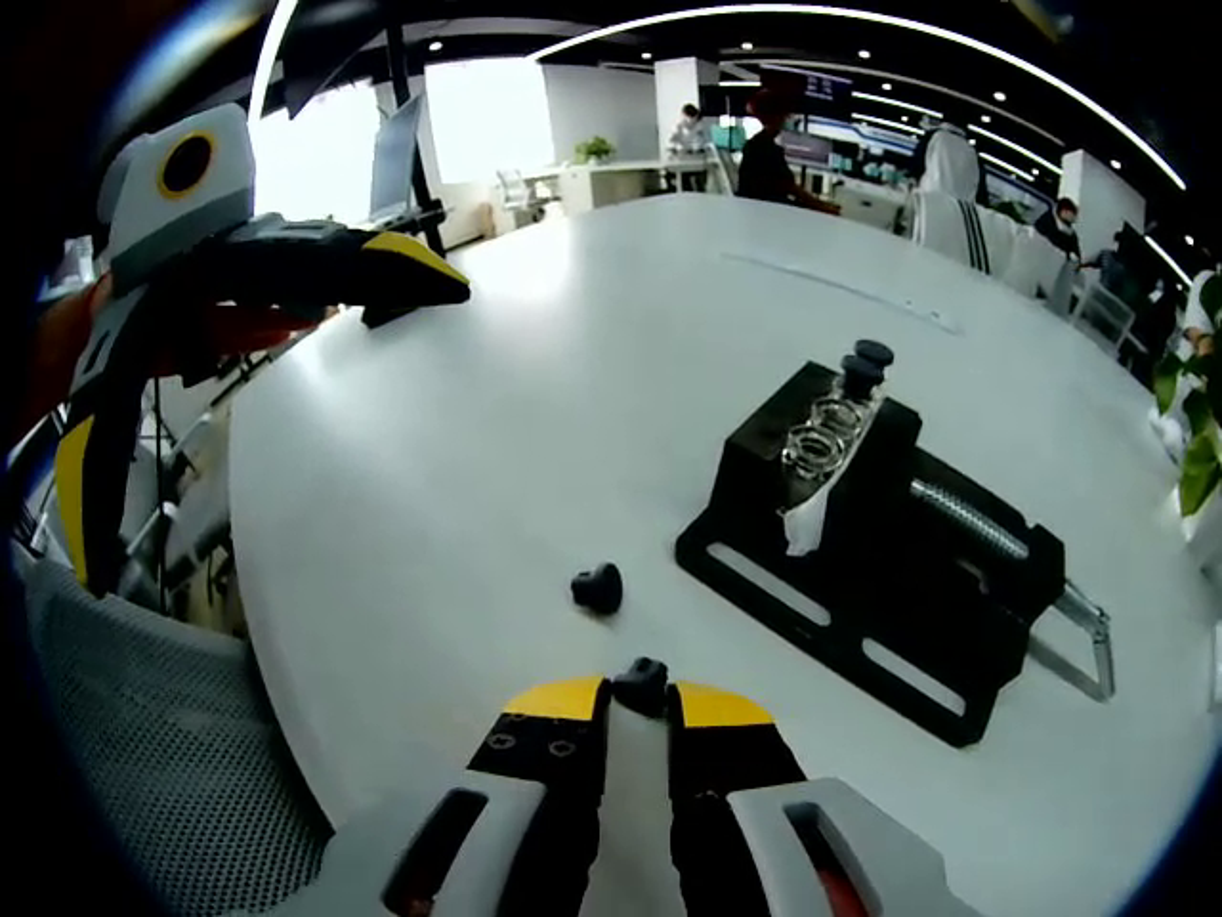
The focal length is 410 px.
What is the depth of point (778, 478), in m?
0.133
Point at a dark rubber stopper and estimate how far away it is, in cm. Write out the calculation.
Pixel: (596, 587)
Edges: (571, 589), (621, 589)
Apparent span = 621 - 571 = 50 px
Actual span ≈ 1.8 cm
Distance = focal length · actual span / apparent span = 410 · 1.8 / 50 = 14.8 cm
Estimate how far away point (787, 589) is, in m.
0.145
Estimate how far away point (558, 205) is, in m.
3.552
